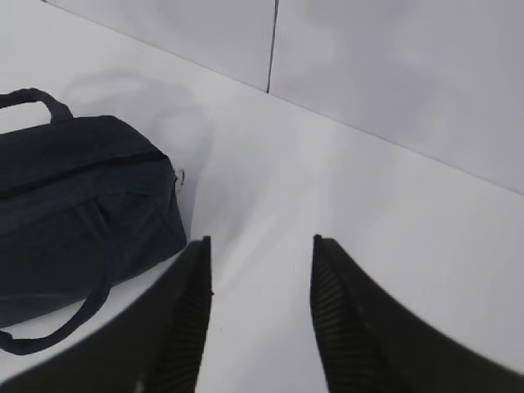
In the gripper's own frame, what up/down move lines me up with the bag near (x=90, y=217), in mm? down 95
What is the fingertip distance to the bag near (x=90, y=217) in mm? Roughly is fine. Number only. 263
